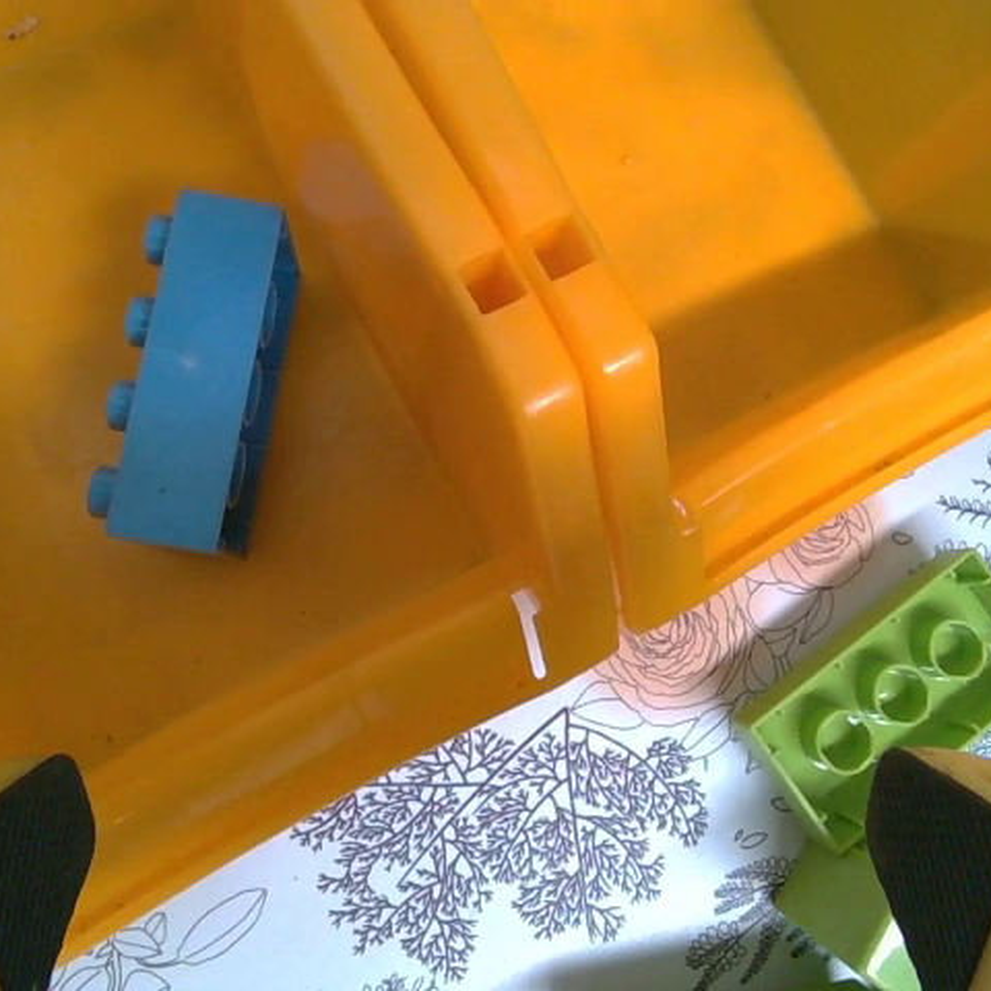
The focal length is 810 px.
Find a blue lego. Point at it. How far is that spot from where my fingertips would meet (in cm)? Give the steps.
Where the fingertips would meet: at (476, 790), depth ≈ 9.4 cm
Blue lego: at (195, 418), depth ≈ 13.8 cm
Ahead = object depth - fingertip depth = 13.8 - 9.4 = 4.4 cm
Right of the fingertips ≈ -4.8 cm
Down from the fingertips ≈ -4.8 cm
Straight-line distance = √(ahead² + right² + down²) = √(4.4² + (-4.8)² + (-4.8)²) = 8.1 cm
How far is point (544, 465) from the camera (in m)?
0.107
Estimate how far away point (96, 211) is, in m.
0.173
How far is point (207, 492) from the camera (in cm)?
13.7
